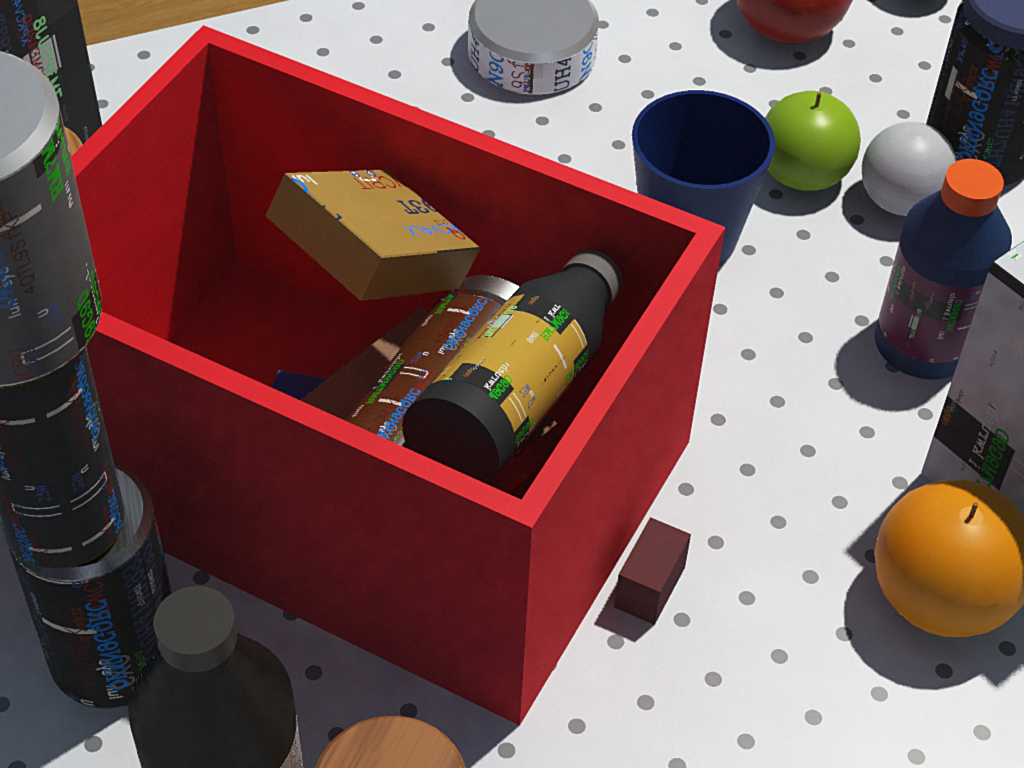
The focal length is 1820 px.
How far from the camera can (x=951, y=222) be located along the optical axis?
3.157 ft

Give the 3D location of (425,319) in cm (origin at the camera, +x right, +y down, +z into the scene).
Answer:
(-4.3, -3.2, 90.8)

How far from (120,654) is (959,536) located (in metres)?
0.41

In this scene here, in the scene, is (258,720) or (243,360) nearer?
(258,720)

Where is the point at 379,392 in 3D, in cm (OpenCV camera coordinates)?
(-6.3, 0.4, 86.9)

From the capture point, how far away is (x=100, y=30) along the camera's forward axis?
230.0 cm

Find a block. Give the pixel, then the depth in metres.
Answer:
(652, 570), 0.914 metres

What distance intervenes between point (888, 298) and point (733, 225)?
0.327 ft

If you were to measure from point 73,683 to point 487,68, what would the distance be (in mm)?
499

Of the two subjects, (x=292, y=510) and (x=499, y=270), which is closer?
(x=292, y=510)

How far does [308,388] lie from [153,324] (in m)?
0.10

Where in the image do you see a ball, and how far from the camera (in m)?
[905, 165], 1.079 m

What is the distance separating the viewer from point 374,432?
2.776ft

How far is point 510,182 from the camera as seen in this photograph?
2.986 ft

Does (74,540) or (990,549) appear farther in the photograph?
(990,549)

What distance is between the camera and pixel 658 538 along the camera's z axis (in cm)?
92.6

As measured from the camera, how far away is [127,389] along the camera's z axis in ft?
2.78

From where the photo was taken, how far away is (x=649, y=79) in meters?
1.19

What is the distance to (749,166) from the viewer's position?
107.4cm
